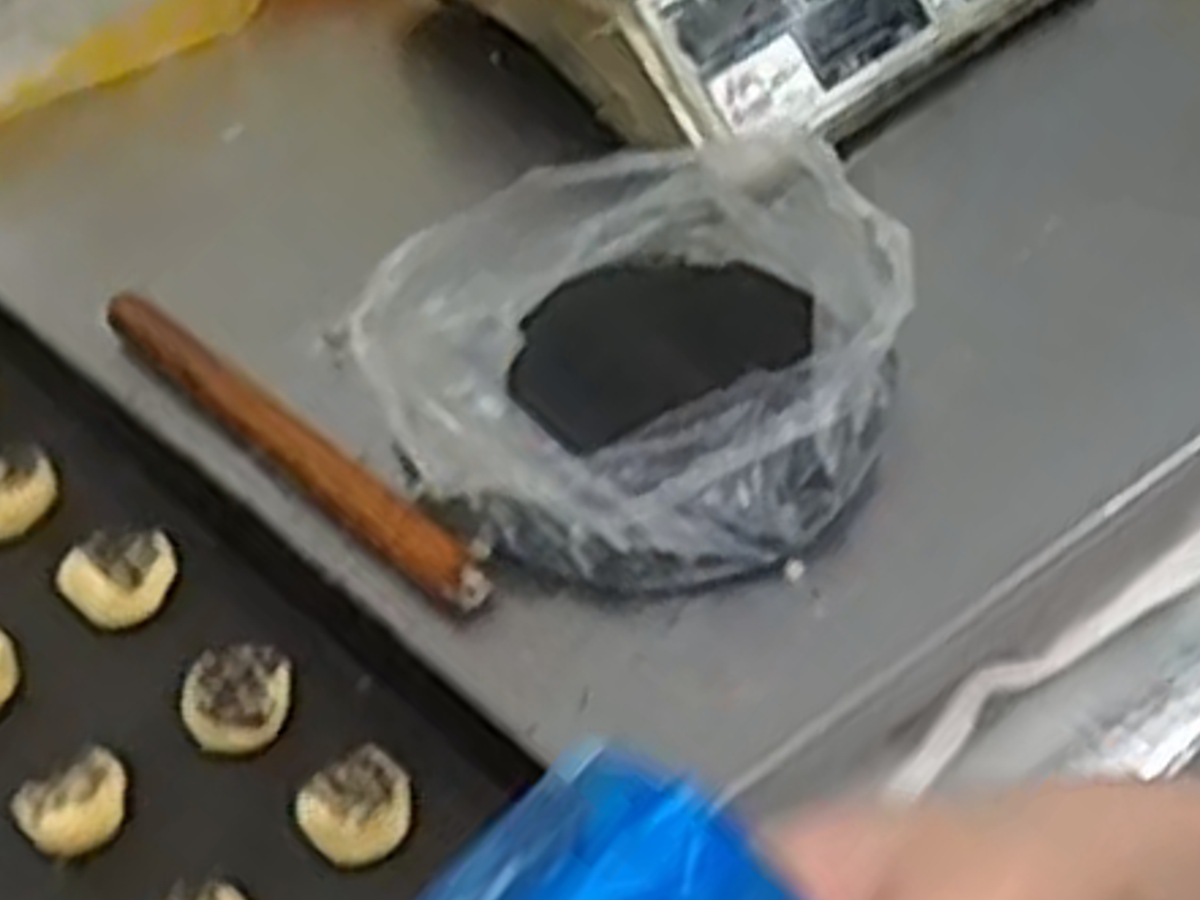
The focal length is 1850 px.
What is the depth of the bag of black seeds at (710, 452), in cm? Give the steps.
Edges: (345, 318), (909, 318)
Physical size ≈ 27.5 cm
Size in the image = 909 - 345 = 564 px
Distance = focal length · physical size / size in the image = 1850 · 27.5 / 564 = 90.2 cm
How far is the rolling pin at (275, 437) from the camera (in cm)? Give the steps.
Edges: (109, 301), (486, 602)
Physical size ≈ 23.7 cm
Size in the image = √((486 - 109)² + (602 - 301)²) = 482 px
Distance = focal length · physical size / size in the image = 1850 · 23.7 / 482 = 91.0 cm
